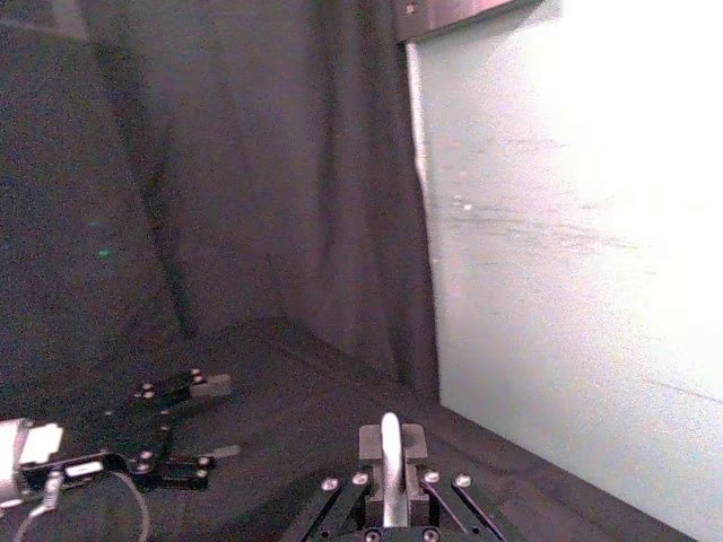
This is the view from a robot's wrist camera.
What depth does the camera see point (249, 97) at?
76.2 centimeters
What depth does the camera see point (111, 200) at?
70.3 centimeters
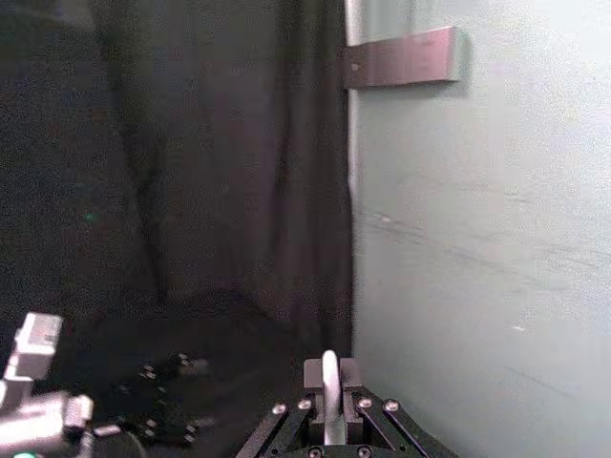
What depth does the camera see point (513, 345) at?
70.7 centimeters
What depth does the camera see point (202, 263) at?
91.7 centimeters
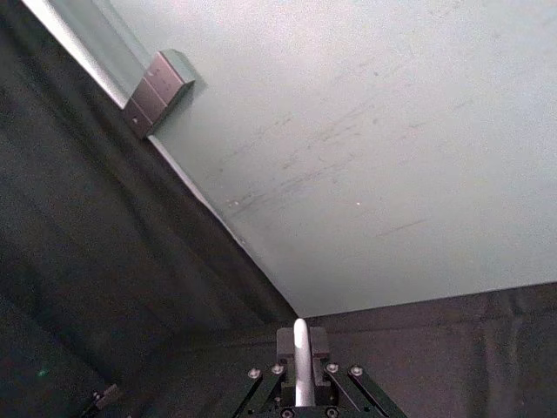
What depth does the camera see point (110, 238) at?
91.9 centimeters
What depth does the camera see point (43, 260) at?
83.5 centimeters
